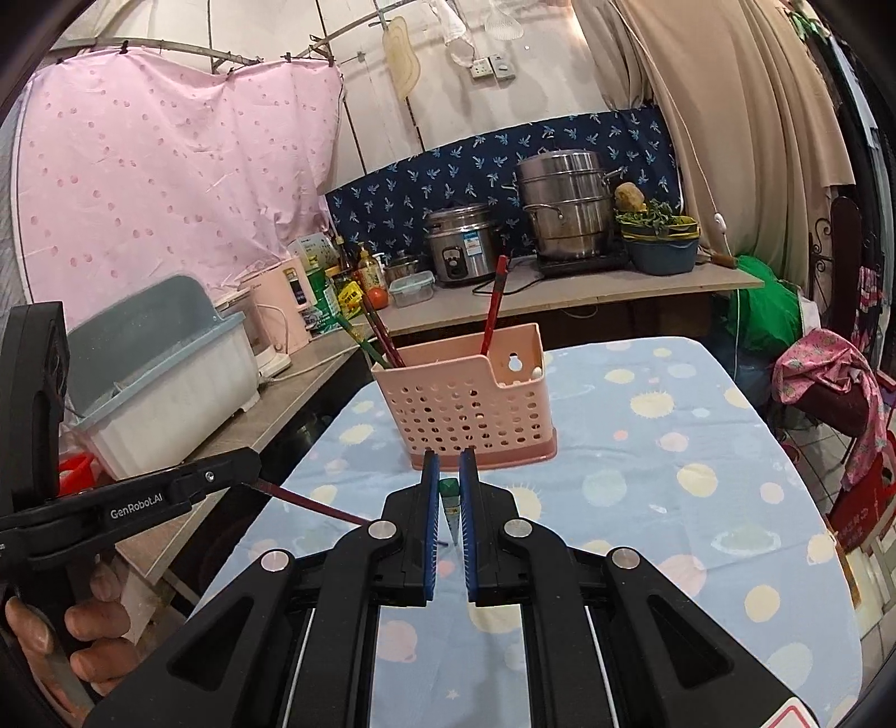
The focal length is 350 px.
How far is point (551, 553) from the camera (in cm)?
6.5
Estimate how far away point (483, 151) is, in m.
1.11
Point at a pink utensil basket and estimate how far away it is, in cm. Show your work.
Pixel: (455, 397)
Opposite edges: (393, 417), (547, 390)
Span in the image = sqrt((547 - 393)^2 + (417 - 390)^2) = 156 px
Actual span: about 18.0 cm
Distance from the camera = focal length * actual span / span in the image = 350 * 18.0 / 156 = 40.4 cm
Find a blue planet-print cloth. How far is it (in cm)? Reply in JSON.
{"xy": [667, 466], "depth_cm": 30.9}
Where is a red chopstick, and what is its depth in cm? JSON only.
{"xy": [499, 284], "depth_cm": 35.8}
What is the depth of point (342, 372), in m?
0.87
